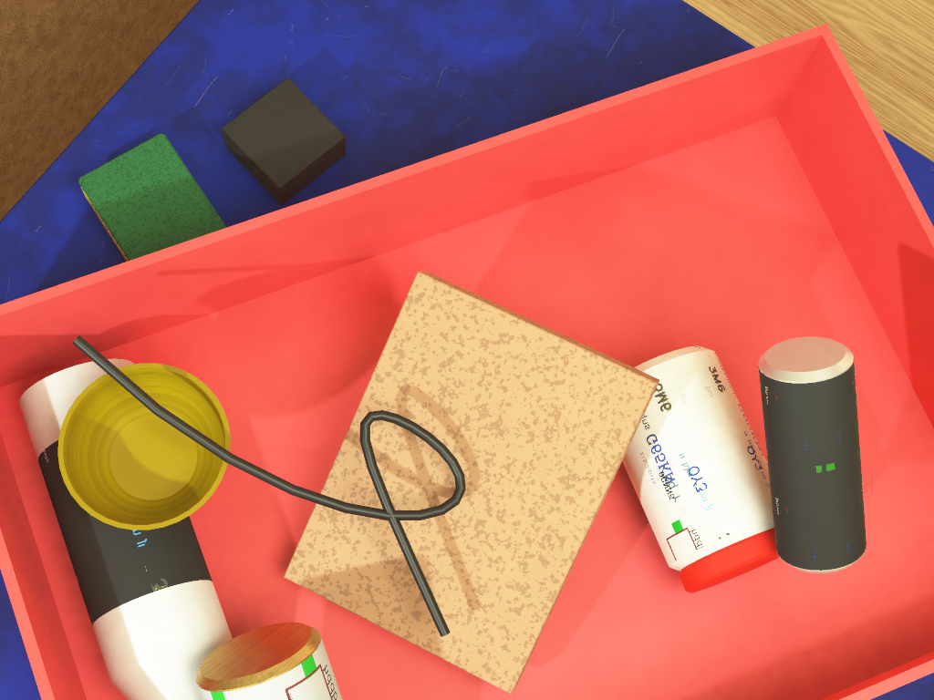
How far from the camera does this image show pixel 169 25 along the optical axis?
1561 mm

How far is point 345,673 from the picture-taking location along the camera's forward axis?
950 millimetres

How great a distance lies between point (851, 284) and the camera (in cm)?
105.4

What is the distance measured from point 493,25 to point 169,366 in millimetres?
385

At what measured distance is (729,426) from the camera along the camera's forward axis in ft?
3.063

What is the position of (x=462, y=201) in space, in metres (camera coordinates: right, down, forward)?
(-0.003, -0.100, 1.007)

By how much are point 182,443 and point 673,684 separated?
1.141ft

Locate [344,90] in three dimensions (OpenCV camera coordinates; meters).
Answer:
(-0.088, -0.187, 1.079)

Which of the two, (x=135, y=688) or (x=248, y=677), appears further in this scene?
(x=135, y=688)

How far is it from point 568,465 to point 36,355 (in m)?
0.351

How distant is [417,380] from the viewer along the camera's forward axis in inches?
36.15

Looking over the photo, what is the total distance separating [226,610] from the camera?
3.141 ft

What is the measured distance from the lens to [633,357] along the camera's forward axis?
102.7 centimetres

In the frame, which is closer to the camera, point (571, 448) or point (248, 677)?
point (248, 677)

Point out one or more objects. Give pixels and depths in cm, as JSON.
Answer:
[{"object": "jar", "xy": [701, 472], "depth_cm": 92.0}, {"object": "can", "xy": [814, 453], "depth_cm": 84.6}]

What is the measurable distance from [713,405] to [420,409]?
7.24 inches

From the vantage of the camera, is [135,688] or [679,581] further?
[679,581]

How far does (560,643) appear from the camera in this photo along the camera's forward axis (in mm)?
964
